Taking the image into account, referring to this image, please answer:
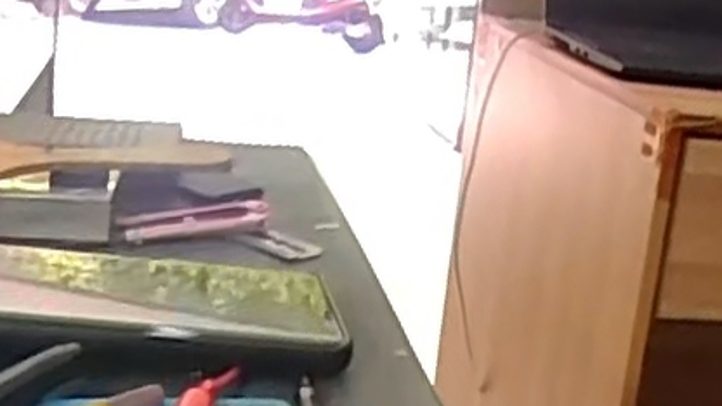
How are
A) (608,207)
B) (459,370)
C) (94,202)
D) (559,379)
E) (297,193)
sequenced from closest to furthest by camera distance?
(94,202)
(297,193)
(608,207)
(559,379)
(459,370)

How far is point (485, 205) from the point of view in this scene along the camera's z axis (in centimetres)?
120.3

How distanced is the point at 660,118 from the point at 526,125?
0.872ft

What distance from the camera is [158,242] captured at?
49.0cm

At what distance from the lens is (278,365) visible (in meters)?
0.37

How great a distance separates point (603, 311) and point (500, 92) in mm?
299

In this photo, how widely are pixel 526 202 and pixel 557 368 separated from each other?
160 mm

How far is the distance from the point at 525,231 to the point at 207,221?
2.102ft

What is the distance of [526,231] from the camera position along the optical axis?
1.10 m

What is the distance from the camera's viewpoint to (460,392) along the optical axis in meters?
1.33

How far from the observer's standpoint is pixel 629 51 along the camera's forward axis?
117.7 centimetres

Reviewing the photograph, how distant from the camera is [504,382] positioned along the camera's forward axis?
3.913 ft

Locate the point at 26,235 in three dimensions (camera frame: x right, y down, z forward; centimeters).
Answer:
(-14.2, 1.3, 48.0)

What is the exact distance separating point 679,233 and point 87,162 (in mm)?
507

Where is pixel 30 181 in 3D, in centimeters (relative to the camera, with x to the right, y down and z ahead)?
(-14.2, -0.9, 48.5)

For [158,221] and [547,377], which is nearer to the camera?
[158,221]

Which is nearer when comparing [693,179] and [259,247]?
[259,247]

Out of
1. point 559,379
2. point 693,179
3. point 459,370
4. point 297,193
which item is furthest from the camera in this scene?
point 459,370

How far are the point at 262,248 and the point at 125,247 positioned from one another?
5.9cm

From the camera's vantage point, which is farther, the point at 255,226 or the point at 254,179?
the point at 254,179

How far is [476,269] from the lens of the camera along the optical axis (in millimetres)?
1253

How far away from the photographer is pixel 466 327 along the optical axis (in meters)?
1.30

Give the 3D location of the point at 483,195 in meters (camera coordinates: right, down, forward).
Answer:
(0.131, -0.009, 1.208)
